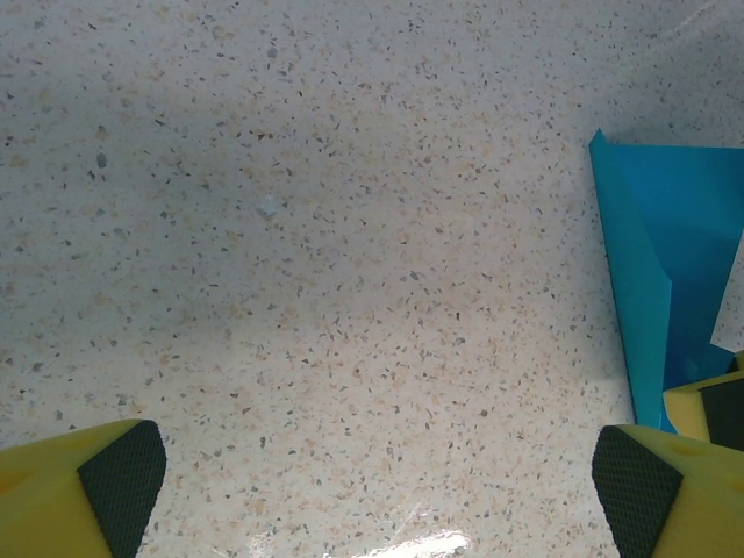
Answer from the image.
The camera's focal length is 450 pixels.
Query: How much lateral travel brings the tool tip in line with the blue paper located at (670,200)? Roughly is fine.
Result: right by 18 centimeters
